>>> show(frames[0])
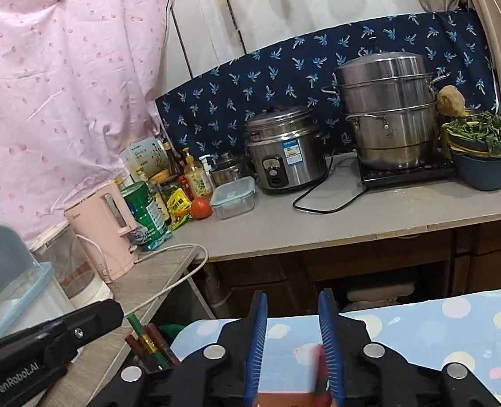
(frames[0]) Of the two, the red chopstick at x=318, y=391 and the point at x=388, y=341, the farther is the point at x=388, y=341.
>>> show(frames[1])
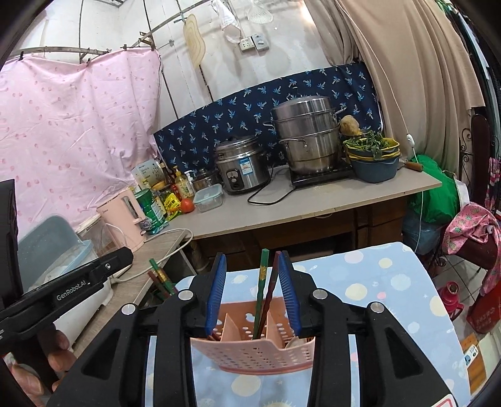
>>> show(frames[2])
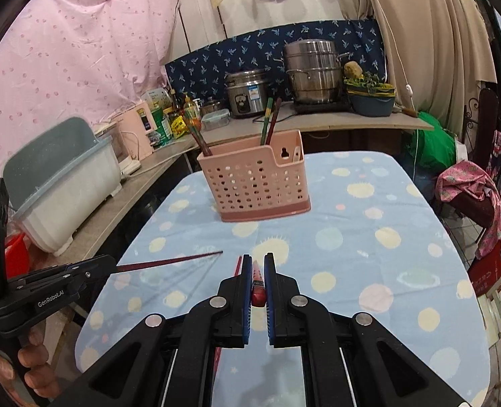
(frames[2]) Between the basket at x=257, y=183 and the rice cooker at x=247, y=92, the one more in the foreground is the basket.
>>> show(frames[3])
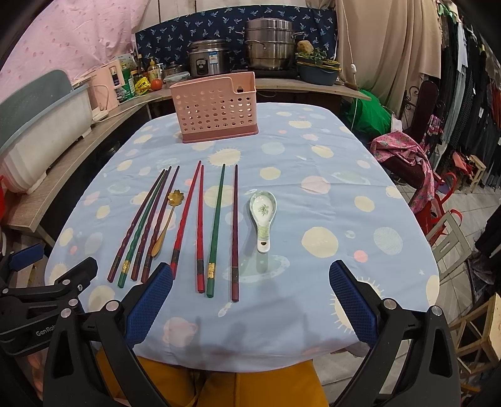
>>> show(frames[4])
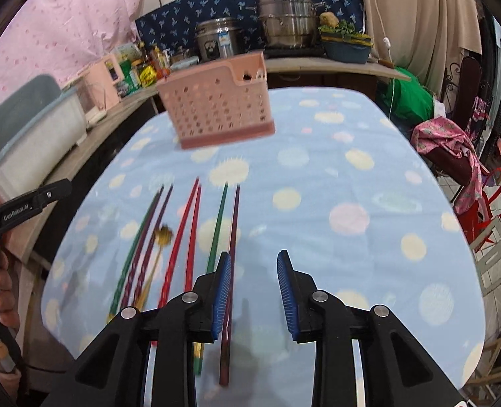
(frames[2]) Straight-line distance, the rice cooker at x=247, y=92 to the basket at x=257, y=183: 79.4 centimeters.
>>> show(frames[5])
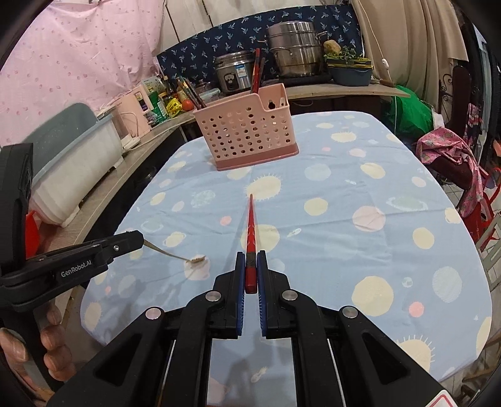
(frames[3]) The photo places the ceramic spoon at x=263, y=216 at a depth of 25.9 centimeters.
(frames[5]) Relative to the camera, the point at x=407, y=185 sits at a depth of 24.0 centimeters.
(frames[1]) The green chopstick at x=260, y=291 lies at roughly 22.7 centimeters from the camera.
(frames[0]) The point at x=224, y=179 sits 109.5 centimeters from the camera.
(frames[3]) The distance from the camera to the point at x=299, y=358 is 14.3 centimeters.
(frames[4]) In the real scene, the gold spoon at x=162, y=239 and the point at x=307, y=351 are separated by 20.6 centimeters, point to point.
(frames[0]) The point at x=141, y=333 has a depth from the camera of 20.6 centimeters.
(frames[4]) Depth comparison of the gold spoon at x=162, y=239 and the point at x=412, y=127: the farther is the point at x=412, y=127.
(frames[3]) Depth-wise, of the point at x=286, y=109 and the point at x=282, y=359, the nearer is the point at x=282, y=359.
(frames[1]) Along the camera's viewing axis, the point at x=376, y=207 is 67.9 centimeters out.
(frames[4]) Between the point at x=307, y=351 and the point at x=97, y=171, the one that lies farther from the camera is the point at x=97, y=171.
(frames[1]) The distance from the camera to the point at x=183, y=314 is 6.8 centimeters.
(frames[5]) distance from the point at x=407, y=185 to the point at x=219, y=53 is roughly 136.6 centimeters
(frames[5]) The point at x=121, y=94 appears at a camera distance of 76.4 centimeters.
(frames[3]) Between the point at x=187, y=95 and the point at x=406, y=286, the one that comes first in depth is the point at x=406, y=286.
